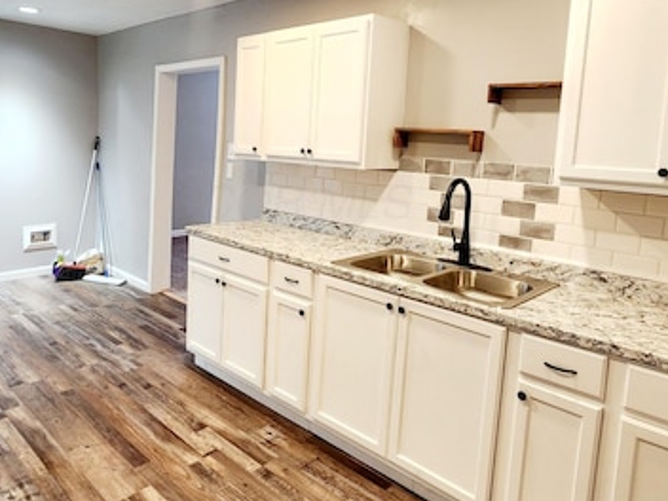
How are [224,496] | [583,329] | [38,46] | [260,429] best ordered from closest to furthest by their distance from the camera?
[583,329], [224,496], [260,429], [38,46]

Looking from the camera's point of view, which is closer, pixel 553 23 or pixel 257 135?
pixel 553 23

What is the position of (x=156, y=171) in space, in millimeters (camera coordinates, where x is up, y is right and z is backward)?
(724, -1616, -4603)

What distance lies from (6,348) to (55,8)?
2.70m

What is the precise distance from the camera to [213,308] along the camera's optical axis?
3147 mm

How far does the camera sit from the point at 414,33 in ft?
9.01

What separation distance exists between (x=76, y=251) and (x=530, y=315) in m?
4.85

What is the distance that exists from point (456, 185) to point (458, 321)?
704 mm

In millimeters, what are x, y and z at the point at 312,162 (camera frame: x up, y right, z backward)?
(507, -132, -2933)

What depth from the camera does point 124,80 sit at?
192 inches

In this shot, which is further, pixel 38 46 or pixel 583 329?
pixel 38 46

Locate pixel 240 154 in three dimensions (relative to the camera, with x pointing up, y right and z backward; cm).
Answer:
(64, -62, -336)

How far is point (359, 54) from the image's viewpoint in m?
2.61

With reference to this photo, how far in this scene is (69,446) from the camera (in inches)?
99.1

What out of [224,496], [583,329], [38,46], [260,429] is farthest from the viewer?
[38,46]

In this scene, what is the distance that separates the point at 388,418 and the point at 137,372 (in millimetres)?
1730

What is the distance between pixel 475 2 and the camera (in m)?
2.51

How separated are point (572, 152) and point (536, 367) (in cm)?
81

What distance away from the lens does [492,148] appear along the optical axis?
8.34ft

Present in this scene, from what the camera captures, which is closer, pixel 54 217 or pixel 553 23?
pixel 553 23

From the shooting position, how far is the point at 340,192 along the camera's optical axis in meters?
3.19

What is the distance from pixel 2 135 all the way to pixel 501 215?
452 centimetres

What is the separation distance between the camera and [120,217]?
5.16 metres
